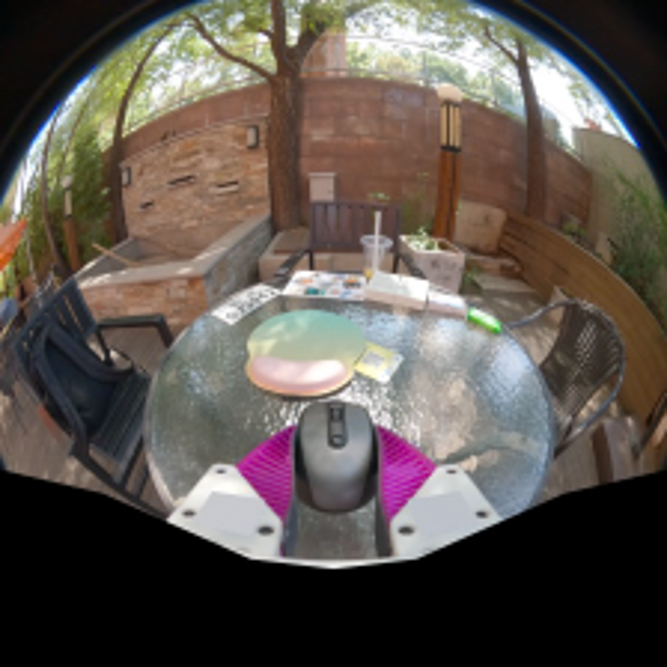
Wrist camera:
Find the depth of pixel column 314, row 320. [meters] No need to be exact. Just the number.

0.6

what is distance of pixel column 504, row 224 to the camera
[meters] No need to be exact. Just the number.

2.9

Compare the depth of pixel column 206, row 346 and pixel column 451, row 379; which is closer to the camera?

pixel column 451, row 379

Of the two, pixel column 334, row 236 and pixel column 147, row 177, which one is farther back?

pixel column 147, row 177

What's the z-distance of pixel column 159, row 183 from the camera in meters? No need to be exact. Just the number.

2.6

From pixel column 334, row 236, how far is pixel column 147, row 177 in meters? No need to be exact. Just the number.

3.6

